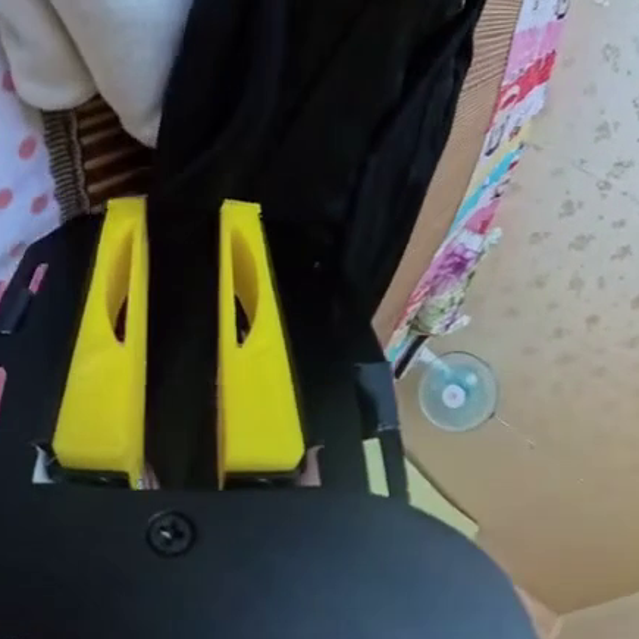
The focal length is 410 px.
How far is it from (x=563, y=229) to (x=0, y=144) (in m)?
1.731

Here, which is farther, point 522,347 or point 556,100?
point 522,347

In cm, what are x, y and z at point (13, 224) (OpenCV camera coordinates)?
(-12.8, -3.5, 14.0)

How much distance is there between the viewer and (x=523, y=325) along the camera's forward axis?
179.4 cm

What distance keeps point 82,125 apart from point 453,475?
112.12 inches

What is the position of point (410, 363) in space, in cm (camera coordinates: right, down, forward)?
(42.1, 20.9, 196.2)

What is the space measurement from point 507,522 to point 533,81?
2.478 metres

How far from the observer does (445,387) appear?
74.88 inches

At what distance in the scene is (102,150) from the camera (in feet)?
0.525

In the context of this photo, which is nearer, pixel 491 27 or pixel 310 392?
pixel 310 392

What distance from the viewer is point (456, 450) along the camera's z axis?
2.475 meters

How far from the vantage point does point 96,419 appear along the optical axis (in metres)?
0.065

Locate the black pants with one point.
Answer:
[331,50]

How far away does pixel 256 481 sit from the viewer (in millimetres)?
71

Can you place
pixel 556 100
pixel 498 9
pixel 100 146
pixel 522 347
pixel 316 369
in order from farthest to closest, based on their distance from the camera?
pixel 522 347
pixel 556 100
pixel 498 9
pixel 100 146
pixel 316 369

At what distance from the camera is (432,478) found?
2.786 metres

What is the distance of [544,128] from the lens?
1288 mm

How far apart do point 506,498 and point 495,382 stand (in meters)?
1.036
